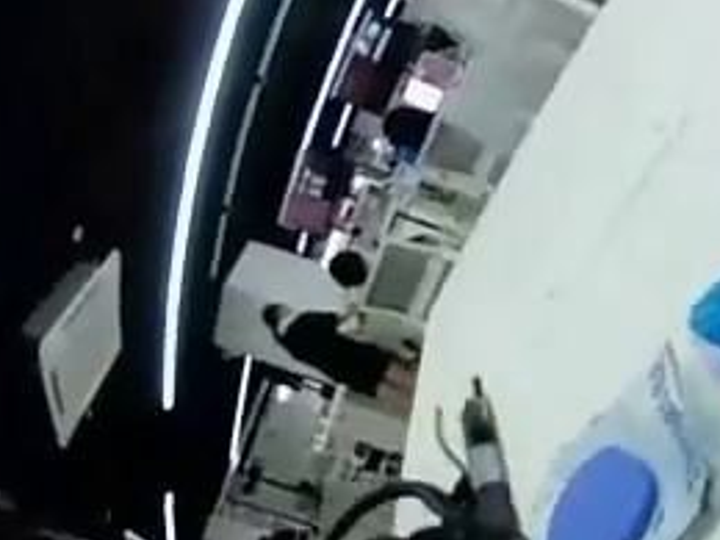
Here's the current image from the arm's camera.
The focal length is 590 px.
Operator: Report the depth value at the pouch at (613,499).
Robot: 0.28 meters
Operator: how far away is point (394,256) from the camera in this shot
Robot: 3.13 meters
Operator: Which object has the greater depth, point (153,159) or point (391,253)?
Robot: Point (153,159)
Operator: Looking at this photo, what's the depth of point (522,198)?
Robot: 0.87 meters
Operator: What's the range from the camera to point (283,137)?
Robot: 5.47 meters
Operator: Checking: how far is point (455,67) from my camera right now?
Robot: 3.29 meters
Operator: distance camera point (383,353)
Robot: 3.76 meters
